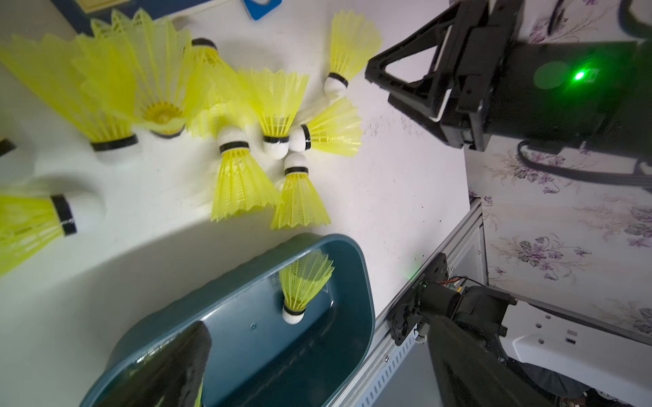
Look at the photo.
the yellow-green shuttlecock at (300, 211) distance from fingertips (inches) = 5
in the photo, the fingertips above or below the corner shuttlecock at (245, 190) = below
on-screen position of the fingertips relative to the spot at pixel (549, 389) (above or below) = above
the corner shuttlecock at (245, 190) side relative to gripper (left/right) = left
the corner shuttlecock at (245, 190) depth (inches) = 7
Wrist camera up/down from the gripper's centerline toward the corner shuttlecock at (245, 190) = up
